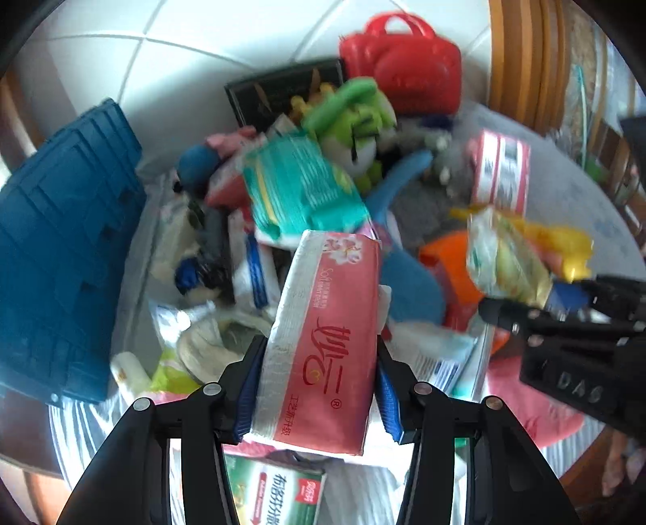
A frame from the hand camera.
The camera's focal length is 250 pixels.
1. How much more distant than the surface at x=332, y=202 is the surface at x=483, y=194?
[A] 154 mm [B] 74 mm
B
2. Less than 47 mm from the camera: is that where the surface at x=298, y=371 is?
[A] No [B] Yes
A
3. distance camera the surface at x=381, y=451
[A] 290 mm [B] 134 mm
B
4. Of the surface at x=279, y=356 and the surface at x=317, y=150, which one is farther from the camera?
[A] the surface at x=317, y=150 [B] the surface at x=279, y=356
A
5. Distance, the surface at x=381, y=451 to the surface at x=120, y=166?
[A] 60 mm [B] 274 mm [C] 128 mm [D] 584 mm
D
